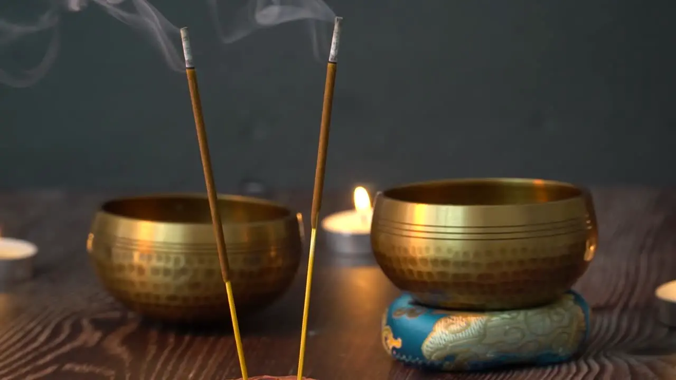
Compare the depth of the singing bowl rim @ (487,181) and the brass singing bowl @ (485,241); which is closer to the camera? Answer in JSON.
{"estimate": "brass singing bowl"}
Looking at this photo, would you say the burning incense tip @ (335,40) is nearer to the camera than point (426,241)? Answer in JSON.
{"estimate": true}
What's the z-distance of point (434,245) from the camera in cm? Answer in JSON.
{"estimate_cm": 67.0}
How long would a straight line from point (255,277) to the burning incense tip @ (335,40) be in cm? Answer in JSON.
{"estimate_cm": 18.7}
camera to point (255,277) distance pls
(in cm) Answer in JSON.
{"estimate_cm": 73.0}
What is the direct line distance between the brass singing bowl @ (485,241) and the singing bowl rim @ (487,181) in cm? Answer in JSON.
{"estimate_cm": 11.2}
